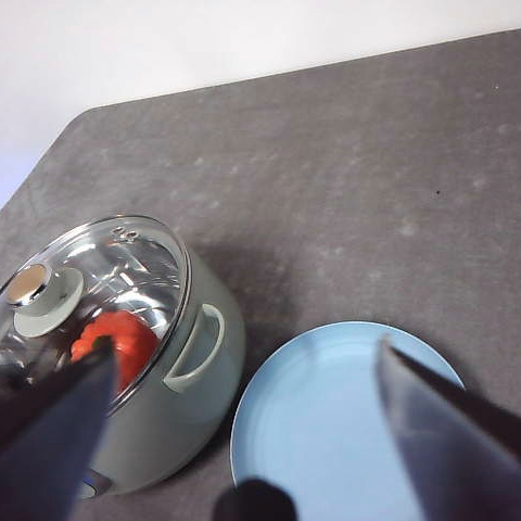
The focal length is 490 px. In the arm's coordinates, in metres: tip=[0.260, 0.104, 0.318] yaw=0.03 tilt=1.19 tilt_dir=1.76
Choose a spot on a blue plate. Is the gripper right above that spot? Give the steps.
Blue plate: pixel (309, 431)
Spot straight below the gripper: below the image
Gap right in the image: about -0.052 m
Gap up in the image: about 0.120 m
Image right, in the arm's axes = (cos(yaw), sin(yaw)) = (cos(0.03), sin(0.03)) = (1.000, 0.030)
Image up, in the arm's axes = (-sin(yaw), cos(yaw)) = (-0.030, 1.000)
Move = gap right * image right + gap up * image up = -0.052 * (1.000, 0.030) + 0.120 * (-0.030, 1.000) = (-0.056, 0.118) m
Target = tip + move = (0.260, 0.104) + (-0.056, 0.118) = (0.204, 0.222) m
Length of the move = sqrt((-0.056)^2 + 0.118^2) = 0.131 m
Lined up (within 0.02 m)? 0.131 >= 0.02, so no
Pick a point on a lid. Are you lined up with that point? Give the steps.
Lid: pixel (122, 263)
Spot straight below the gripper: below the image
Gap right in the image: about -0.217 m
Gap up in the image: about 0.289 m
Image right, in the arm's axes = (cos(yaw), sin(yaw)) = (cos(0.03), sin(0.03)) = (1.000, 0.030)
Image up, in the arm's axes = (-sin(yaw), cos(yaw)) = (-0.030, 1.000)
Move = gap right * image right + gap up * image up = -0.217 * (1.000, 0.030) + 0.289 * (-0.030, 1.000) = (-0.226, 0.282) m
Target = tip + move = (0.260, 0.104) + (-0.226, 0.282) = (0.034, 0.386) m
Length of the move = sqrt((-0.226)^2 + 0.282^2) = 0.361 m
Lined up (within 0.02 m)? 0.361 >= 0.02, so no
